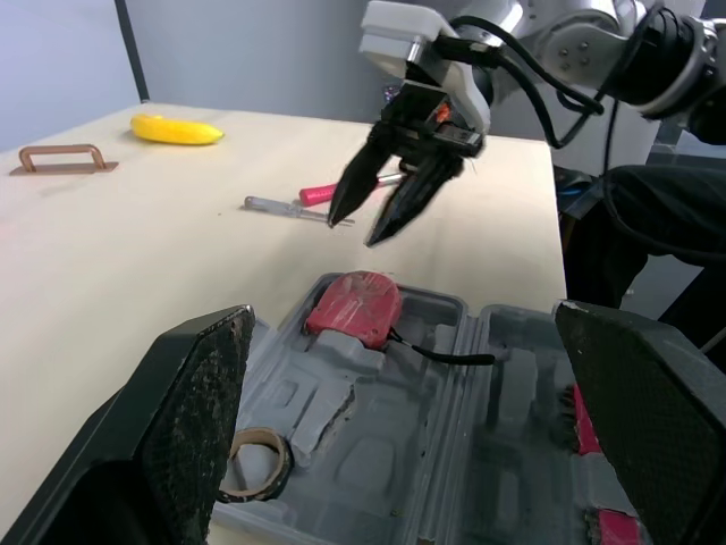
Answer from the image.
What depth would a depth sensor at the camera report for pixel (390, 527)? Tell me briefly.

The scene depth at pixel (390, 527) is 7.9 inches.

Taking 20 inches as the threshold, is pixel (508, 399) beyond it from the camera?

No

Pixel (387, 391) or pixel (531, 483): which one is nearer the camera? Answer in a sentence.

Between pixel (387, 391) and pixel (531, 483), the one closer to the camera is pixel (531, 483).

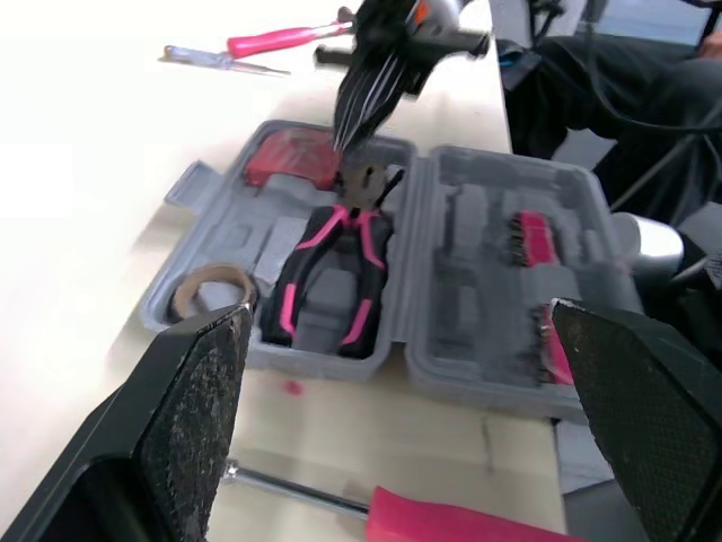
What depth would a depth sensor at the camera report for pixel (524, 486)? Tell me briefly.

The scene depth at pixel (524, 486) is 7.2 inches.

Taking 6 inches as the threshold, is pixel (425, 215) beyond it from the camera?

Yes

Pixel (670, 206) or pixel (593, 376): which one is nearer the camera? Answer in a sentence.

Between pixel (670, 206) and pixel (593, 376), the one closer to the camera is pixel (593, 376).

